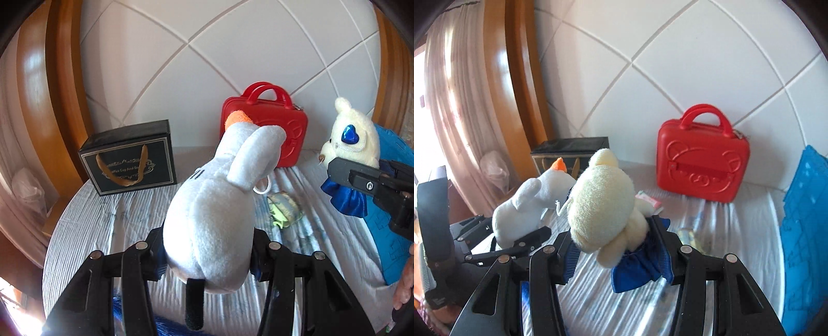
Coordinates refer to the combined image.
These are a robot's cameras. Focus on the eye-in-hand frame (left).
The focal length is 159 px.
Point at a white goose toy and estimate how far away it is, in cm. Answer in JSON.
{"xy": [215, 207], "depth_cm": 6.7}
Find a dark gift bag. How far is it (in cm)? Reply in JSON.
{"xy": [129, 157], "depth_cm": 39.2}
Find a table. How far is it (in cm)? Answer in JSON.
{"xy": [85, 227], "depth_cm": 34.9}
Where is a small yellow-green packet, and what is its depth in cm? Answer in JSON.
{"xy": [283, 209], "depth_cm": 34.9}
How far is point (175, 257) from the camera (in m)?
0.065
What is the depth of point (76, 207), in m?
0.400
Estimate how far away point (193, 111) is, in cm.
58.3
